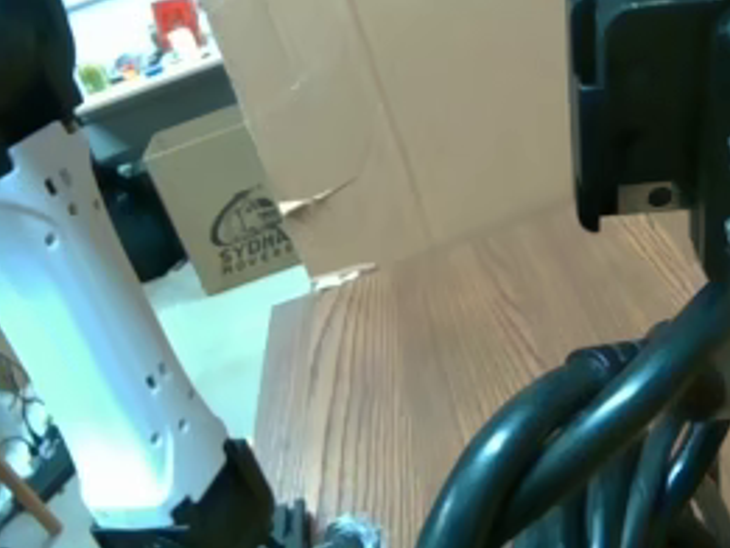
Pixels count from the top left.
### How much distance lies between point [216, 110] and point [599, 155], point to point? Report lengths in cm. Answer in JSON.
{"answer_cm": 381.4}

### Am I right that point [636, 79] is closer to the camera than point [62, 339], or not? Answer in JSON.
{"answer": true}

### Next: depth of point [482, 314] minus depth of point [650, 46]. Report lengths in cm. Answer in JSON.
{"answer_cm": 69.8}

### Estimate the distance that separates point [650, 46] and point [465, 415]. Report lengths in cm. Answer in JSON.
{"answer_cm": 58.4}

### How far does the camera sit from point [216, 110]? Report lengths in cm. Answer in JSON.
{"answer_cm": 389.7}

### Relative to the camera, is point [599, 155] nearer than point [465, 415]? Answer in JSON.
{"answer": true}

